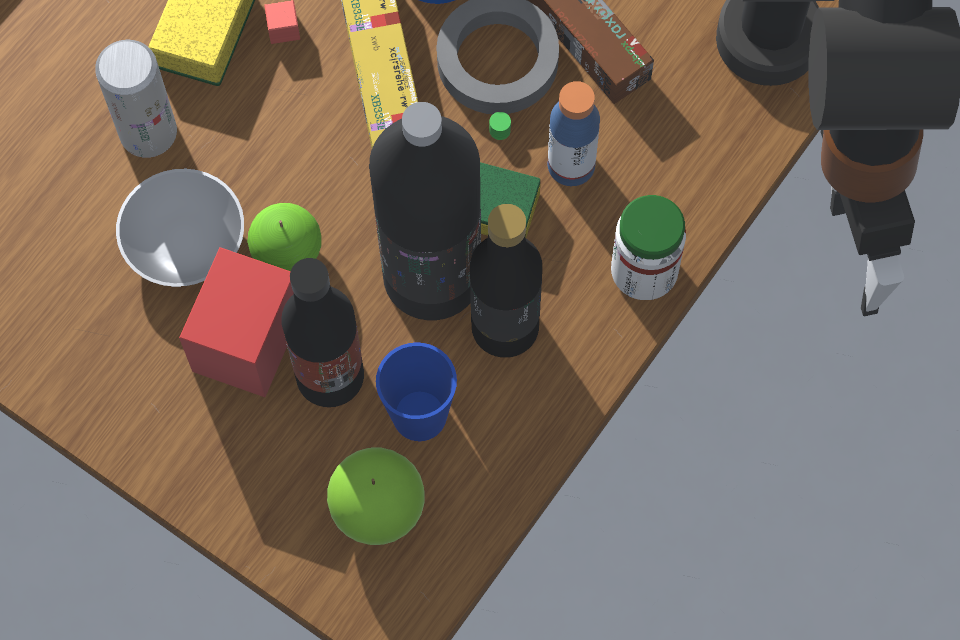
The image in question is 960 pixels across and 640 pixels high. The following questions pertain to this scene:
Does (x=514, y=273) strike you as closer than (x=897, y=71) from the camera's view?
No

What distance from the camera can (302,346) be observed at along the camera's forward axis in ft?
5.70

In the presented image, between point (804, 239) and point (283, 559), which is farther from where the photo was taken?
point (804, 239)

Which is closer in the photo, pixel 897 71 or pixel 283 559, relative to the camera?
pixel 897 71

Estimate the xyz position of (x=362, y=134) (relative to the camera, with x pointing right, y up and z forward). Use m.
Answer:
(-0.108, 0.170, 1.962)

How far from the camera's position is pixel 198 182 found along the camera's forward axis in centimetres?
192.1

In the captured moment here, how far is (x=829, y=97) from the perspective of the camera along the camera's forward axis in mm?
1270

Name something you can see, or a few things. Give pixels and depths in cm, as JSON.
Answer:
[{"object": "bottle", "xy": [505, 286], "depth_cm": 174.1}]

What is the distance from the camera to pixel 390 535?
5.828 ft

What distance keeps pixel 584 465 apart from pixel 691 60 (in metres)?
0.94

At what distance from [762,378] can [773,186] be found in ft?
3.10

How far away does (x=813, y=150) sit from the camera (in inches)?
117.26

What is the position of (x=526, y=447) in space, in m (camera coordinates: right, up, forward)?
(0.040, -0.110, 1.854)

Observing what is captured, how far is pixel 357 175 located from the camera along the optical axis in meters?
1.95

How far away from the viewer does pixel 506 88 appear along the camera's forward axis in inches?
76.80

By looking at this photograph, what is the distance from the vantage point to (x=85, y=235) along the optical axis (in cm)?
192.7

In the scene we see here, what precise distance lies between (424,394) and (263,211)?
0.21 metres

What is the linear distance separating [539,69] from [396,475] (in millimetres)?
422
